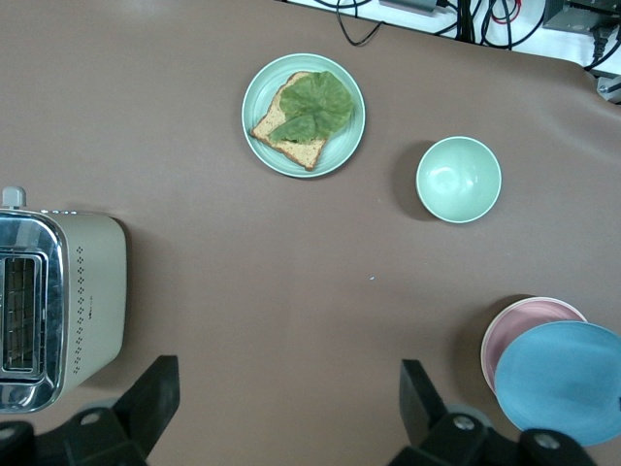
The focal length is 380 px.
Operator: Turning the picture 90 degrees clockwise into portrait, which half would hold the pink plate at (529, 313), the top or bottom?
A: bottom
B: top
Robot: A
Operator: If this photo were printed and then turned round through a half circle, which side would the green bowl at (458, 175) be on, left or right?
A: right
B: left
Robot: B
